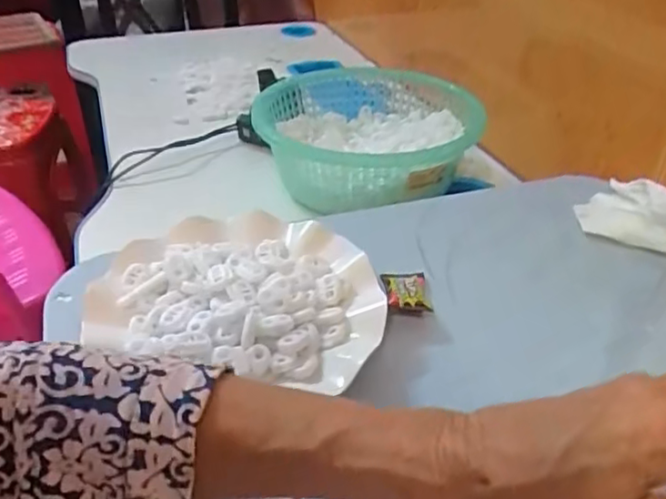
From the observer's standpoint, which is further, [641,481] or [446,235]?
[446,235]

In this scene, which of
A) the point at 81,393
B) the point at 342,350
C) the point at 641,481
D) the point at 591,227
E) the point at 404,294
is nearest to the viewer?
the point at 641,481

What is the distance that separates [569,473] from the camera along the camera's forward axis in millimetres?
207

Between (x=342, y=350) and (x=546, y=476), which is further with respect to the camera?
(x=342, y=350)

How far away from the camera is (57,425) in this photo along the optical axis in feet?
0.839

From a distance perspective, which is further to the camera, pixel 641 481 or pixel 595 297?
pixel 595 297

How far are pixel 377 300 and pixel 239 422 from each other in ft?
0.562

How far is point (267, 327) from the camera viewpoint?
1.211ft

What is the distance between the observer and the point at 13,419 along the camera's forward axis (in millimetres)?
251

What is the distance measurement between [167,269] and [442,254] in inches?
8.10

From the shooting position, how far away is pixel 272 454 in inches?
9.57

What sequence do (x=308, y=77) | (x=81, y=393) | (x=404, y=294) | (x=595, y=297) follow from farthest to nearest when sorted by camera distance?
(x=308, y=77) → (x=595, y=297) → (x=404, y=294) → (x=81, y=393)

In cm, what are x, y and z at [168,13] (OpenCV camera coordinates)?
(-59.7, -85.8, 224.0)

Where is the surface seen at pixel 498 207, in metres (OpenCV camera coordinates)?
(0.139, -0.036, 0.518)

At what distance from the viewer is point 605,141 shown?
0.583 metres

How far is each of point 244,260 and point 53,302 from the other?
13.7 cm

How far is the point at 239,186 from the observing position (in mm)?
779

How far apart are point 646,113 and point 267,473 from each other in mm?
474

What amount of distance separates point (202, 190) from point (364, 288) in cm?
40.5

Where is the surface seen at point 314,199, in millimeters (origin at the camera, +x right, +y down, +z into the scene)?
(-20, -53, 653)

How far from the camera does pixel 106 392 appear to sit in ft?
0.848

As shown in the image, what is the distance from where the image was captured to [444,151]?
23.24 inches

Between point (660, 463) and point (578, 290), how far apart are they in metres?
0.276
